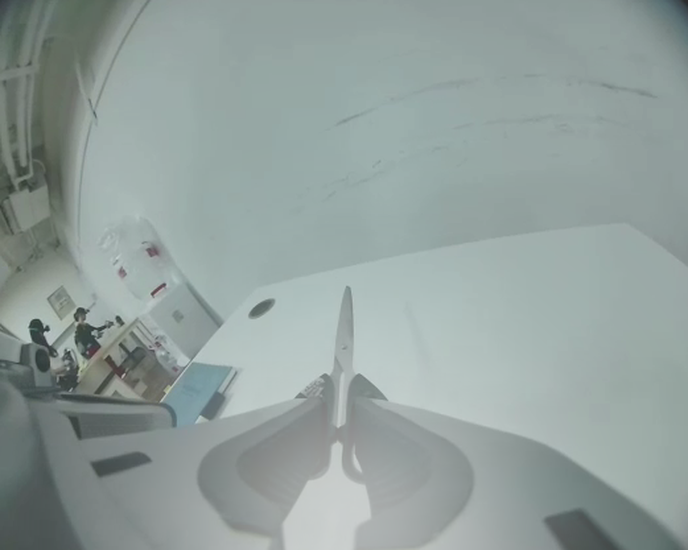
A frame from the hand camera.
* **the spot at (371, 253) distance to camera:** 611 mm
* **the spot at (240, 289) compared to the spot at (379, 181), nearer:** The spot at (379, 181)
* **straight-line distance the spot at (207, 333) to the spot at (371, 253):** 1100 mm
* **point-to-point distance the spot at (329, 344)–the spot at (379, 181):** 441 mm
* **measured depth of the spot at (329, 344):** 242 mm
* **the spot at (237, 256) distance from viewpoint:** 778 mm
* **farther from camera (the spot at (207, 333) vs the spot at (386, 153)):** The spot at (207, 333)
